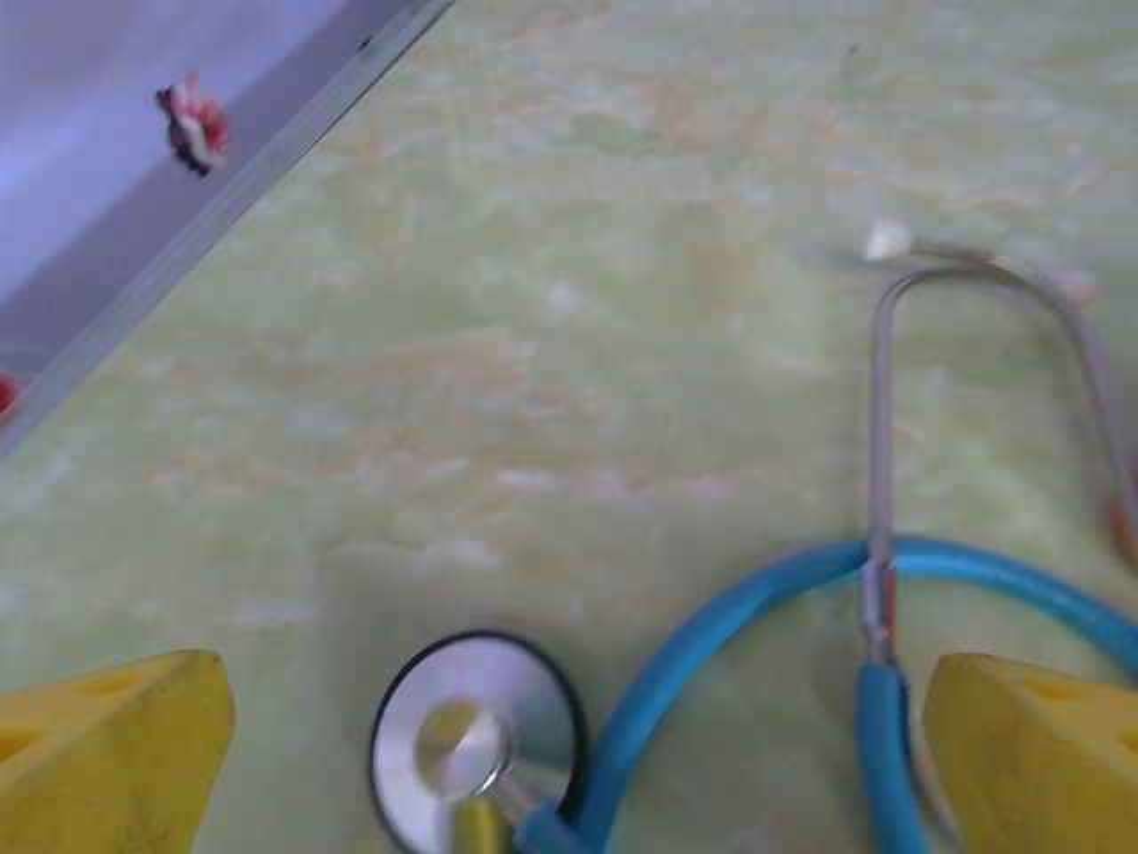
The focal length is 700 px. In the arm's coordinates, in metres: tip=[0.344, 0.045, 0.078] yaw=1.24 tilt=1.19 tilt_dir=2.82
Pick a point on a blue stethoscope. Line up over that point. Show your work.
Blue stethoscope: pixel (477, 744)
Spot straight below the gripper: (584, 747)
Gap right in the image ≈ -0.020 m
Gap up in the image ≈ 0.000 m
Image right, in the arm's axes = (cos(yaw), sin(yaw)) = (cos(1.24), sin(1.24)) = (0.325, 0.946)
Image up, in the arm's axes = (-sin(yaw), cos(yaw)) = (-0.946, 0.325)
Move = gap right * image right + gap up * image up = -0.020 * (0.325, 0.946) + 0.000 * (-0.946, 0.325) = (-0.007, -0.019) m
New position = tip + move = (0.344, 0.045) + (-0.007, -0.019) = (0.337, 0.026) m
Distance to move = sqrt((-0.007)^2 + (-0.019)^2) = 0.02025 m
Lined up before moving (within 0.02 m)? 0.02025 >= 0.02, so no
